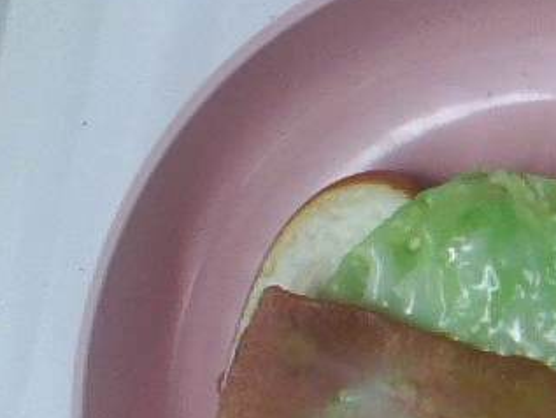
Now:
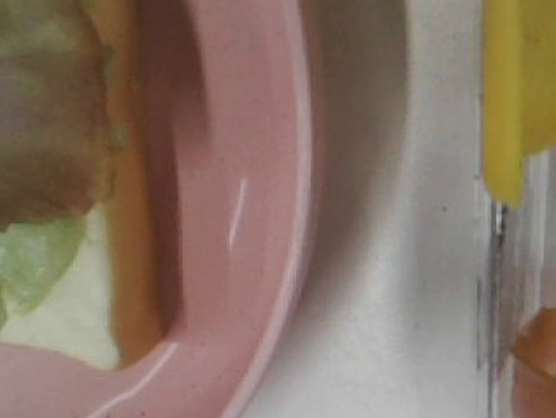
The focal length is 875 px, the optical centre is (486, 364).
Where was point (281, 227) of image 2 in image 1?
out of view
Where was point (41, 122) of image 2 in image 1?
out of view
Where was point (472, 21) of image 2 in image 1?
out of view
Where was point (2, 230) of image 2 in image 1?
out of view
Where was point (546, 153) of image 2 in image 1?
out of view
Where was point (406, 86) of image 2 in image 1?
out of view
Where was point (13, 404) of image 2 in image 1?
out of view
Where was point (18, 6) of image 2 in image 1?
out of view
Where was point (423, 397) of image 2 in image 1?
out of view
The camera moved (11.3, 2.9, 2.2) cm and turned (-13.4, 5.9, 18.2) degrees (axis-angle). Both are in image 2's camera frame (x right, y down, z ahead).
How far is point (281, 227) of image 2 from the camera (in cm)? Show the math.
In image 1: out of view, so can't triangulate
Depth ≈ 18.2 cm
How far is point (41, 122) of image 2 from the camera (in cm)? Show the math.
In image 1: out of view, so can't triangulate
Depth ≈ 15.3 cm
